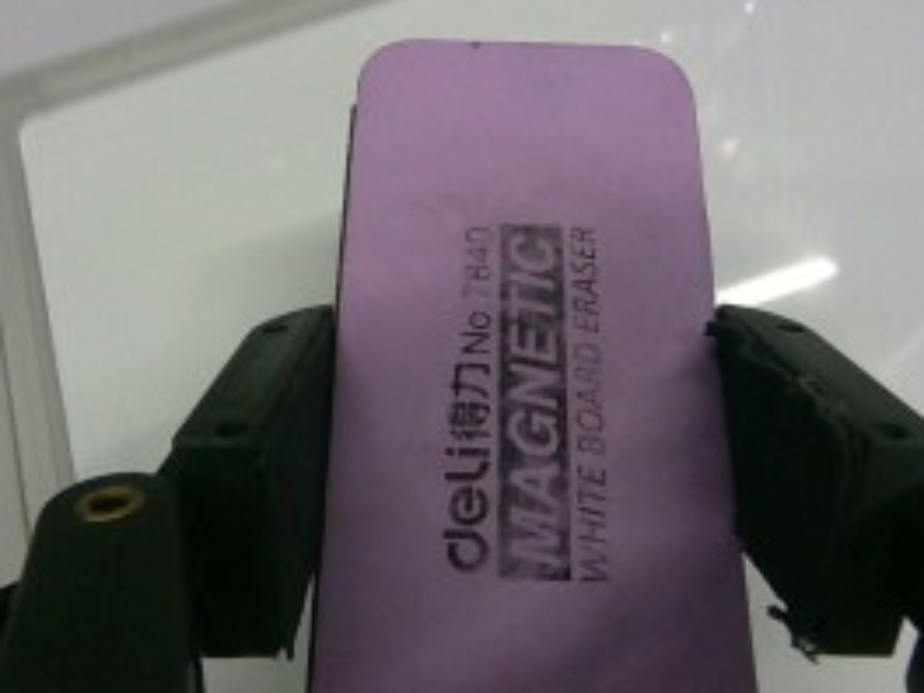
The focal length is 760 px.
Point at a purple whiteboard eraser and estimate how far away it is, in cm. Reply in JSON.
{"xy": [530, 635], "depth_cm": 7.8}
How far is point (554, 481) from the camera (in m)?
0.083
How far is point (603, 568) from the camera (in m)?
0.080
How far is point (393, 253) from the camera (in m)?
0.093
